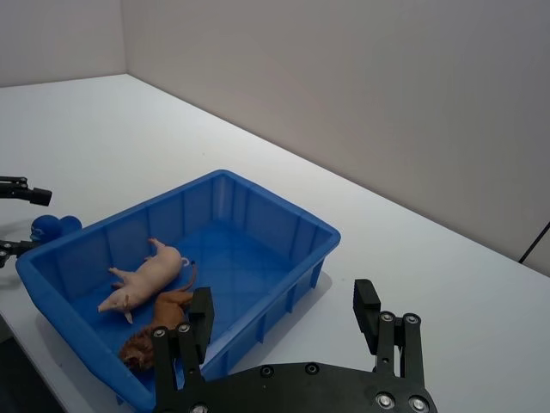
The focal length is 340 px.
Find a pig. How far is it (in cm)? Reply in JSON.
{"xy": [159, 270], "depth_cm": 34.0}
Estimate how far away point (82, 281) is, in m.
0.321
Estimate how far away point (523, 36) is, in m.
0.392
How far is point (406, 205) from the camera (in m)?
0.563
